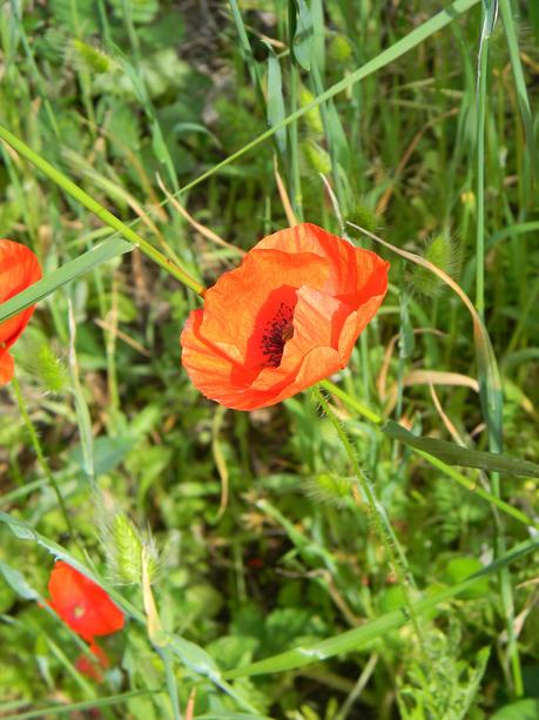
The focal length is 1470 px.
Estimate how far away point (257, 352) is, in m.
0.460
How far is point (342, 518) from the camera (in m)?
0.632
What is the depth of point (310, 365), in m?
0.399
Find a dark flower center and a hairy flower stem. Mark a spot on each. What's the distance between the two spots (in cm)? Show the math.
Dark flower center: at (277, 335), depth: about 46.2 cm
Hairy flower stem: at (375, 517), depth: about 44.6 cm
Gap across the image: about 6.3 cm
Depth gap = 46.2 - 44.6 = 1.6 cm
Distance = sqrt(gap across the image^2 + depth gap^2) = sqrt(6.3^2 + 1.6^2) = 6.5 cm
